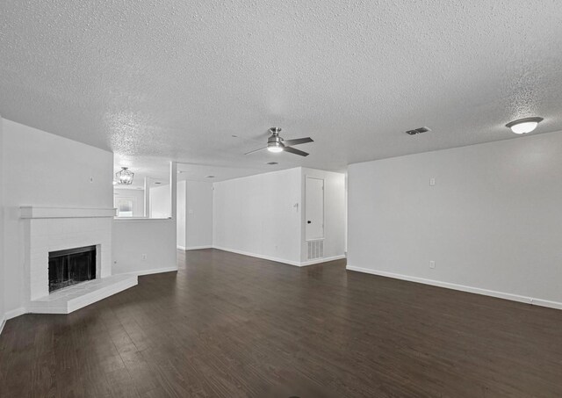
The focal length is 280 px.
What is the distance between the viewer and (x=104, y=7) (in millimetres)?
1524

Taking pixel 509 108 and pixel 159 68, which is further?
pixel 509 108

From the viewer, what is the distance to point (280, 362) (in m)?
2.56

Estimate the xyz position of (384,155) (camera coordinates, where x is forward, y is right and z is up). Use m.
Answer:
(5.59, 2.08, 0.89)

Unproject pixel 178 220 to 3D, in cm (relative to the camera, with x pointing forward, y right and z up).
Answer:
(1019, -376, -78)

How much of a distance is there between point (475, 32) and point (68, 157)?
17.8ft

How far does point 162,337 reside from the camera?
304 cm

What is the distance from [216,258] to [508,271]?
6.60 m

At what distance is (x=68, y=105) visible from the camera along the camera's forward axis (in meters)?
2.98

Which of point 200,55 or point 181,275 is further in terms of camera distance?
point 181,275

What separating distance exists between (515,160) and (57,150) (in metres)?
7.11

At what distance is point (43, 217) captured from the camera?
3.97 m

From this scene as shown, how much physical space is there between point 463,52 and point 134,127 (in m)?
3.74

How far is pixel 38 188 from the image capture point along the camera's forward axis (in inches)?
156

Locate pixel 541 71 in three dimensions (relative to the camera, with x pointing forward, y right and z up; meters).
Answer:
(2.27, 2.14, 1.05)

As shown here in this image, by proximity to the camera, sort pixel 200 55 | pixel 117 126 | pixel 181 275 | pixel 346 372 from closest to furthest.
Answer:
pixel 200 55 → pixel 346 372 → pixel 117 126 → pixel 181 275

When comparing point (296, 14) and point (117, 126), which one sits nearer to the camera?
point (296, 14)

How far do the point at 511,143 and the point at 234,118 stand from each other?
4329mm

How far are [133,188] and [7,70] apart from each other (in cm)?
1344

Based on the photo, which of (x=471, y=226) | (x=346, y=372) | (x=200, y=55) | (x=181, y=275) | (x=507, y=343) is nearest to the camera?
(x=200, y=55)

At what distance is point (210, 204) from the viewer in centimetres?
1044

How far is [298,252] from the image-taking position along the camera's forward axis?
710cm

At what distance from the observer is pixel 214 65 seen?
2146mm
